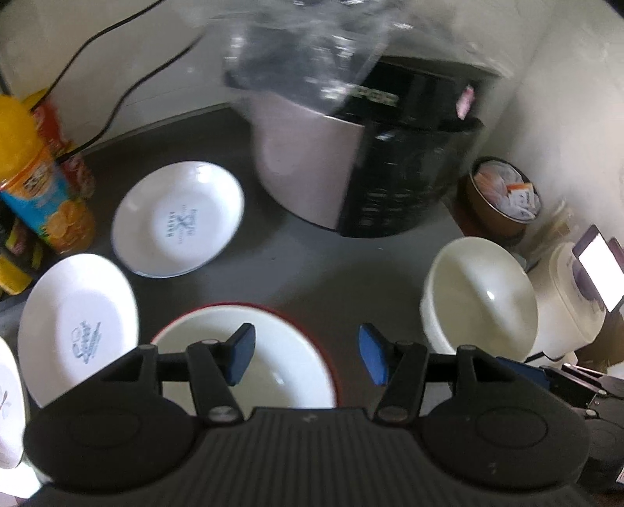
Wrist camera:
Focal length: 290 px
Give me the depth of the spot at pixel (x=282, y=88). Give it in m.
~0.185 metres
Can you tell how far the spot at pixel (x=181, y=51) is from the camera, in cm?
~27.3 centimetres
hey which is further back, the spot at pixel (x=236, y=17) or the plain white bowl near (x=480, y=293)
The plain white bowl near (x=480, y=293)
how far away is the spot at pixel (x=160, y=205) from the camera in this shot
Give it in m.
~0.365 metres
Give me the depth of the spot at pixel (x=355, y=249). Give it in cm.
~36.8 centimetres
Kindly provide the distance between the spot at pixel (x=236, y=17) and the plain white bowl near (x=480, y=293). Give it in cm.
~39.6 centimetres
